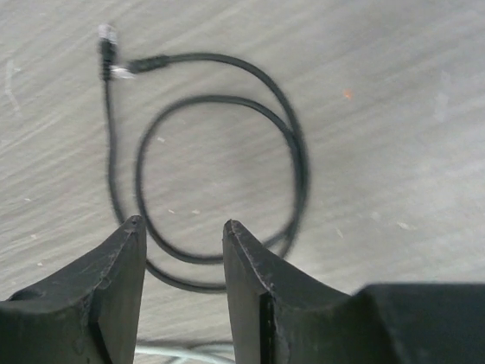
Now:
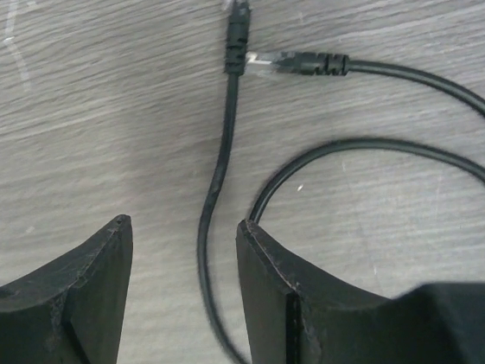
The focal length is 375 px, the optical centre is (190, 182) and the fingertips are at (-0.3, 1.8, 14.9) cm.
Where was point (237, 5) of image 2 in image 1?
[101, 43]
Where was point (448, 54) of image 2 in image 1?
[220, 40]
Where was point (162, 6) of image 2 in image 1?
[75, 53]
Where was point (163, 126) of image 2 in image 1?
[85, 120]
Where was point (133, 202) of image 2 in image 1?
[76, 170]
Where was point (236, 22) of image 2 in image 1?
[101, 51]
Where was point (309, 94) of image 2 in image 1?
[153, 82]
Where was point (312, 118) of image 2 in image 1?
[158, 96]
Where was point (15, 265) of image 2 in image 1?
[22, 224]
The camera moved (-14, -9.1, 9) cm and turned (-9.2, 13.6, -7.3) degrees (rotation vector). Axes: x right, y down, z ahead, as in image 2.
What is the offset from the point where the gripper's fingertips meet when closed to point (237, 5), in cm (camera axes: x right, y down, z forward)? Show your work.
In image 1: (101, 43)
Lens distortion: small
Without the rotation = (101, 43) rotated by (9.2, -13.6, 7.3) degrees = (14, -66)
Disparity in x = 14 - 237 = -223 px
Pixels from centre = 14 - 190 = -176 px
Depth = (focal length * move right - pixels from centre * move ahead) / disparity = (375 * (-14) - (-176) * 9) / (-223) = (-5250 - (-1584)) / (-223) = -3666 / (-223) = 16.4 cm
Right of the camera = (x - centre x) * depth / focal length = (237 - 190) * 16.4 / 375 = 2.1 cm
Down from the camera = (y - centre y) * depth / focal length = (5 - 182) * 16.4 / 375 = -7.7 cm
Offset = (right, down, depth) - fingertips = (2.1, -7.7, 16.4) - (-0.3, 1.8, 14.9) = (2.4, -9.5, 1.5) cm
Between the fingers? no
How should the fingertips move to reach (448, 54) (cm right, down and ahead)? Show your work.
In image 1: (220, 40)
Lens distortion: small
Without the rotation = (220, 40) rotated by (9.2, -13.6, 7.3) degrees = (153, -35)
Disparity in x = 153 - 448 = -295 px
Pixels from centre = 153 - 190 = -37 px
Depth = (focal length * move right - pixels from centre * move ahead) / disparity = (375 * (-14) - (-37) * 9) / (-295) = (-5250 - (-333)) / (-295) = -4917 / (-295) = 16.7 cm
Right of the camera = (x - centre x) * depth / focal length = (448 - 190) * 16.7 / 375 = 11.5 cm
Down from the camera = (y - centre y) * depth / focal length = (54 - 182) * 16.7 / 375 = -5.7 cm
Offset = (right, down, depth) - fingertips = (11.5, -5.7, 16.7) - (-0.3, 1.8, 14.9) = (11.8, -7.5, 1.8) cm
Between the fingers? no
